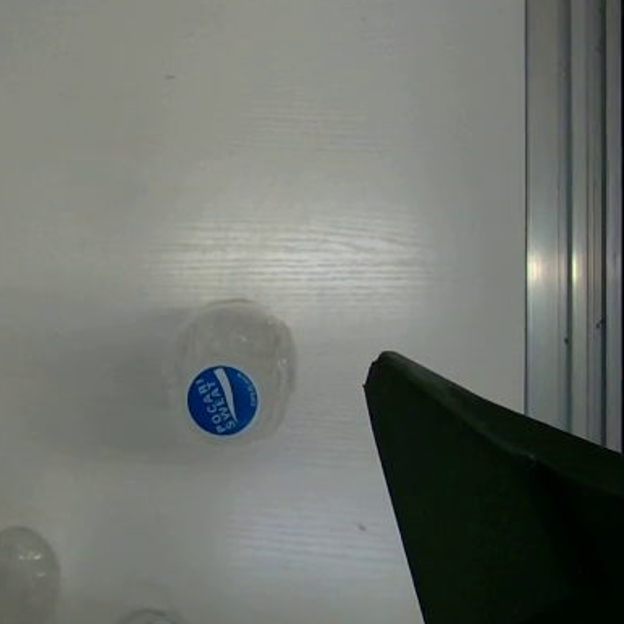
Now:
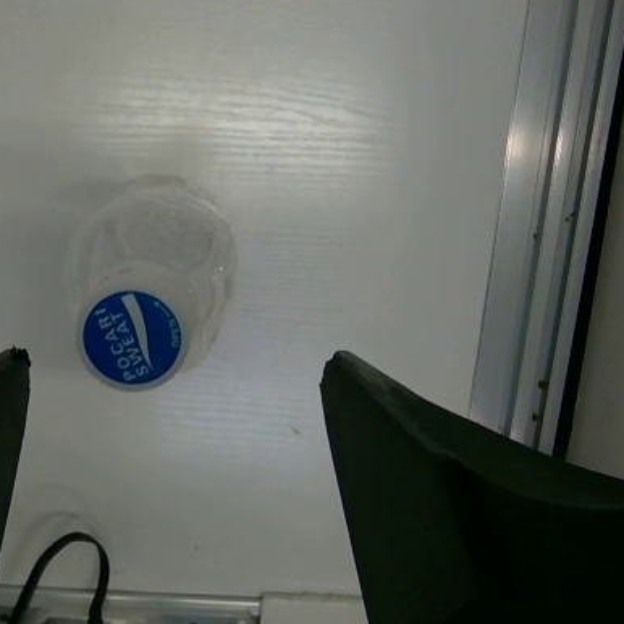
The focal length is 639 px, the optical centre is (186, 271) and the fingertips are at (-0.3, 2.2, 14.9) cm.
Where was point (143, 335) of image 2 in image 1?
[230, 397]
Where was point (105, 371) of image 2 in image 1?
[204, 425]
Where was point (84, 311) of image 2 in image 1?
[187, 385]
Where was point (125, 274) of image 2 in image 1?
[214, 357]
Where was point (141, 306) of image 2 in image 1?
[228, 376]
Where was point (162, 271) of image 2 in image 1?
[241, 356]
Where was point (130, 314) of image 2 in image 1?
[220, 382]
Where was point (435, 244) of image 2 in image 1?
[473, 349]
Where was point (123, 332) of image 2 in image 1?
[216, 396]
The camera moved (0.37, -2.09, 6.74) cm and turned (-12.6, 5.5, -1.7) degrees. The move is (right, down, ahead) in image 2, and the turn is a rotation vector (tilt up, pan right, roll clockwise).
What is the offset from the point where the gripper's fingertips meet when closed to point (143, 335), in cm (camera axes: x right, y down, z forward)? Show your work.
Same point in image 1: (230, 397)
Lens distortion: small
Without the rotation = (230, 397) rotated by (12.6, -5.5, 1.7) degrees = (166, 255)
Shift in y = 255 − 335 = -80 px
Pixels from centre = 255 − 271 = -16 px
Depth = (focal length × move down − pixels from centre × move ahead) / shift = (639 × (-2.09) − (-16) × 6.74) / (-80) = (-1335.51 − (-107.84)) / (-80) = -1227.67 / (-80) = 15.3 cm
Right of the camera = (x − centre x) × depth / focal length = (143 − 186) × 15.3 / 639 = -1.0 cm
Down from the camera = (y − centre y) × depth / focal length = (335 − 271) × 15.3 / 639 = 1.5 cm
Offset = (right, down, depth) − fingertips = (-1.0, 1.5, 15.3) − (-0.3, 2.2, 14.9) = (-0.7, -0.7, 0.4) cm
Would closing now pinch that exact spot? maybe
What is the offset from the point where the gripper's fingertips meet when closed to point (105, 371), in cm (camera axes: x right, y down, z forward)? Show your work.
Same point in image 1: (204, 425)
Lens distortion: small
Without the rotation = (204, 425) rotated by (12.6, -5.5, 1.7) degrees = (140, 281)
Shift in y = 281 − 371 = -90 px
Pixels from centre = 281 − 271 = 10 px
Depth = (focal length × move down − pixels from centre × move ahead) / shift = (639 × (-2.09) − 10 × 6.74) / (-90) = (-1335.51 − 67.4) / (-90) = -1402.91 / (-90) = 15.6 cm
Right of the camera = (x − centre x) × depth / focal length = (105 − 186) × 15.6 / 639 = -2.0 cm
Down from the camera = (y − centre y) × depth / focal length = (371 − 271) × 15.6 / 639 = 2.4 cm
Offset = (right, down, depth) − fingertips = (-2.0, 2.4, 15.6) − (-0.3, 2.2, 14.9) = (-1.7, 0.2, 0.7) cm
Would closing now pinch that exact spot? yes
